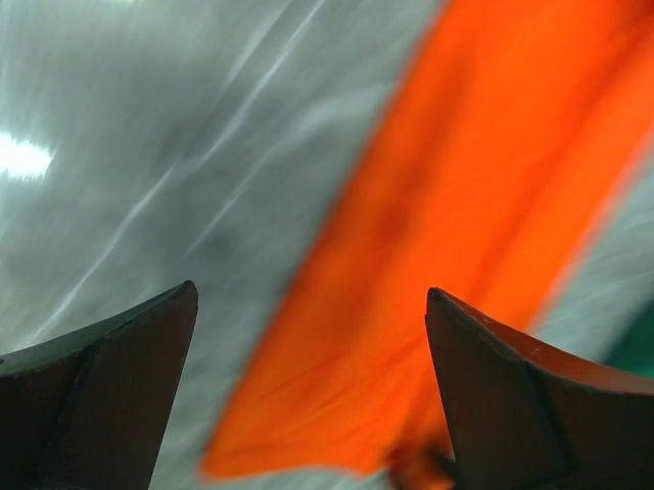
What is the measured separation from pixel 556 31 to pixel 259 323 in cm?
21.7

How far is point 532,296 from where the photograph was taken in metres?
0.29

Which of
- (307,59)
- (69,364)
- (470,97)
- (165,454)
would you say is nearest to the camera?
(69,364)

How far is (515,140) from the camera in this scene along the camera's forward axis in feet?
0.71

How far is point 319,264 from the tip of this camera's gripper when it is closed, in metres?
0.06

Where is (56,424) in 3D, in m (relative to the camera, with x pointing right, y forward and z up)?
(-0.050, 0.073, -0.033)

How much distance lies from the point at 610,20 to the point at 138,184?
25.7cm

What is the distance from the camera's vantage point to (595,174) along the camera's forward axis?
0.878ft

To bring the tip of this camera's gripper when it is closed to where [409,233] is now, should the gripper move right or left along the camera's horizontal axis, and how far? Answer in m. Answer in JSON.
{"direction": "right", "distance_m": 0.052}

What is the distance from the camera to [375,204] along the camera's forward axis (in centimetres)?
20.5

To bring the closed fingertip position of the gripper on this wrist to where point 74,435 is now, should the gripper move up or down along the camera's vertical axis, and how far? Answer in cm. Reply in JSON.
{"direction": "down", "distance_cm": 2.0}

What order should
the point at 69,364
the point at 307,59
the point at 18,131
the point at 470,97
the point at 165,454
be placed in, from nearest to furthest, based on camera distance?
1. the point at 69,364
2. the point at 18,131
3. the point at 307,59
4. the point at 470,97
5. the point at 165,454

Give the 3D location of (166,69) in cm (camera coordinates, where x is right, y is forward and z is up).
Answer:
(-6.0, 14.9, 6.7)

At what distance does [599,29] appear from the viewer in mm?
214

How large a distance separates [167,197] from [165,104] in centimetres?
3.8

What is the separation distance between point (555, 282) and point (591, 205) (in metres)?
0.06

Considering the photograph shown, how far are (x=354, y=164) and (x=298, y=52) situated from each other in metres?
0.06

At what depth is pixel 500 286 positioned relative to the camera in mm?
265

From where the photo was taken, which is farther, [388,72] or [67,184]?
[388,72]

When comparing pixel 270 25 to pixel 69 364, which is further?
pixel 270 25

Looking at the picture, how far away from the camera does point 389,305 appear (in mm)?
241

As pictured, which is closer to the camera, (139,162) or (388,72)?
(139,162)

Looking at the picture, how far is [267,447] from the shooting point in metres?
0.25

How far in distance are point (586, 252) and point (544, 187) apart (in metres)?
0.11

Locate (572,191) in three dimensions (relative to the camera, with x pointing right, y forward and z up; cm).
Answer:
(16.2, 26.0, 3.7)

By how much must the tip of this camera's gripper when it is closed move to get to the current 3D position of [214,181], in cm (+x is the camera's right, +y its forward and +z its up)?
(-4.3, 2.5, 4.7)

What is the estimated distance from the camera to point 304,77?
0.17m
